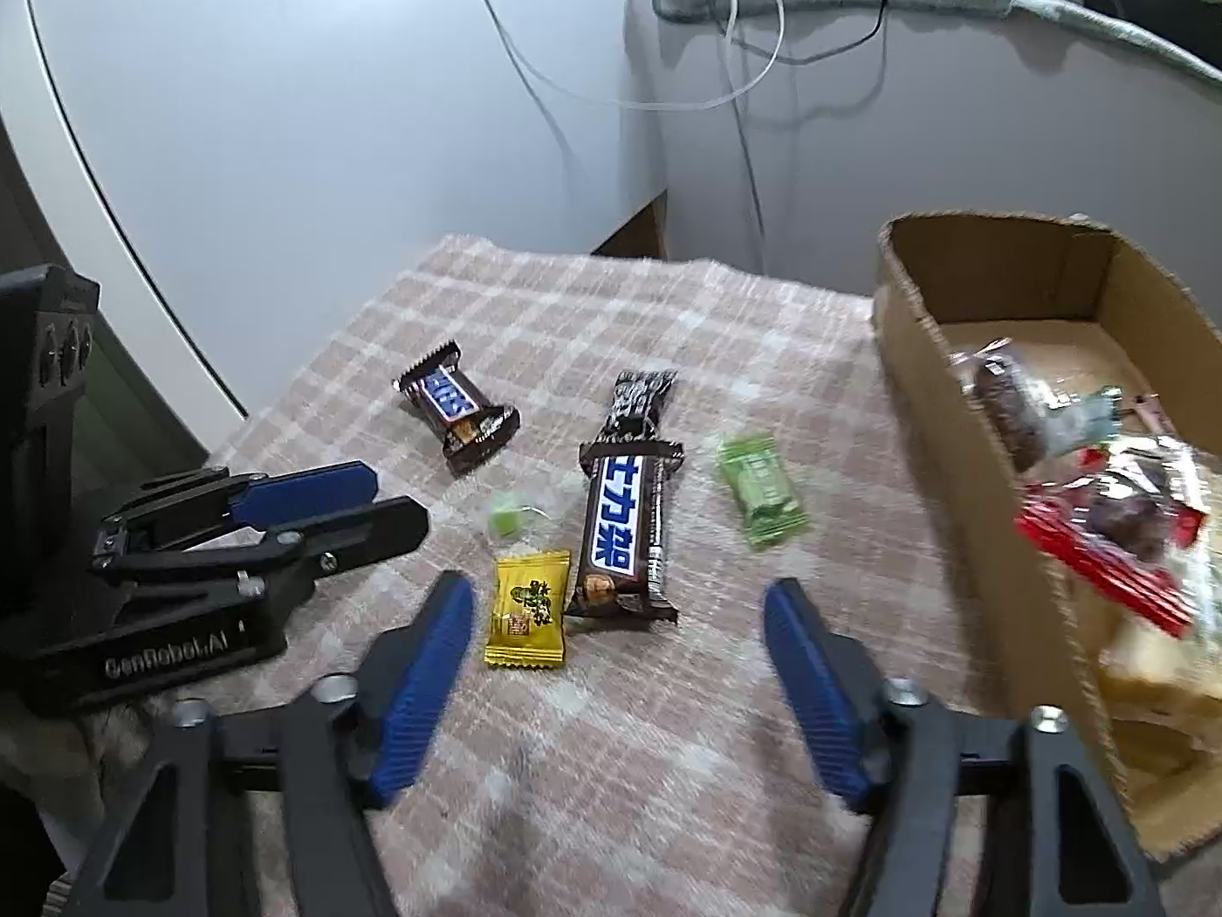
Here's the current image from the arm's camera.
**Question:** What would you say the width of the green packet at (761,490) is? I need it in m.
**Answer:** About 0.023 m

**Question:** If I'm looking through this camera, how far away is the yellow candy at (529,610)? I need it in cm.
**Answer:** About 17.8 cm

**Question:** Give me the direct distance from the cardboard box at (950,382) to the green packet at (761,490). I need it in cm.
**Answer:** About 8.1 cm

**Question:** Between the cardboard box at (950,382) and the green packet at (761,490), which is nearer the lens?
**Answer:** The cardboard box

